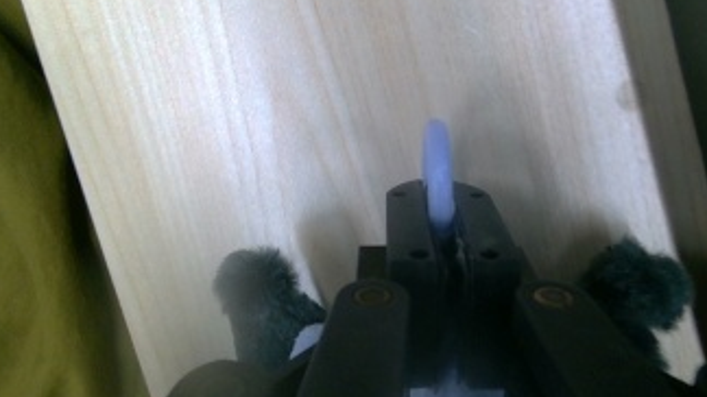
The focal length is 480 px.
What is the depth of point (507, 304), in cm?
7.6
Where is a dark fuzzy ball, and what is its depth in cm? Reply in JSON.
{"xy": [258, 284], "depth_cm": 12.3}
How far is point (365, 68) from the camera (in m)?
0.114
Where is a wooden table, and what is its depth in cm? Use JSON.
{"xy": [291, 70], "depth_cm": 11.9}
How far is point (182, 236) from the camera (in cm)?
13.6
